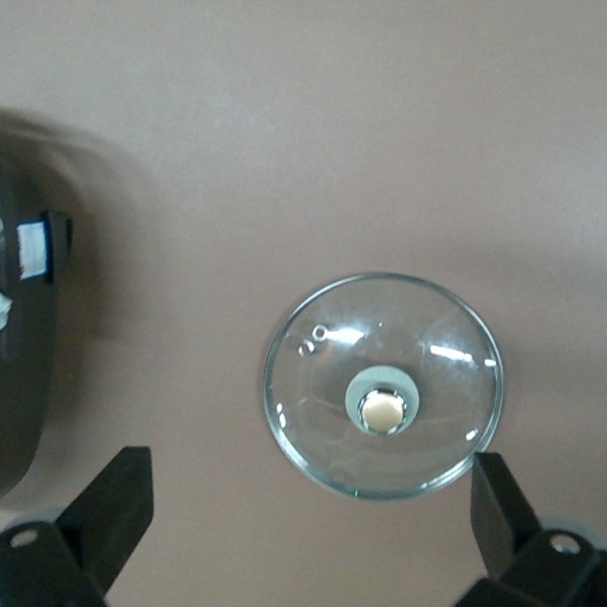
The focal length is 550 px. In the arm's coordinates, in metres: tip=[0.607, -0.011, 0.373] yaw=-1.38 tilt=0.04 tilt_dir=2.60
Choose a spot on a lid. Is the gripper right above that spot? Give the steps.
Lid: at (316, 396)
Spot straight below the gripper: (347, 292)
Offset right in the image ≈ -0.035 m
Offset up in the image ≈ -0.107 m
Image right, in the arm's axes = (cos(yaw), sin(yaw)) = (cos(-1.38), sin(-1.38)) = (0.190, -0.982)
Image up, in the arm's axes = (-sin(yaw), cos(yaw)) = (0.982, 0.190)
Move = offset right * image right + offset up * image up = -0.035 * (0.190, -0.982) + (-0.107) * (0.982, 0.190) = (-0.112, 0.014) m
Goal = tip + move = (0.607, -0.011) + (-0.112, 0.014) = (0.495, 0.003) m
Length of the move = sqrt((-0.112)^2 + 0.014^2) = 0.113 m
Lined up (within 0.02 m)? 0.113 >= 0.02, so no
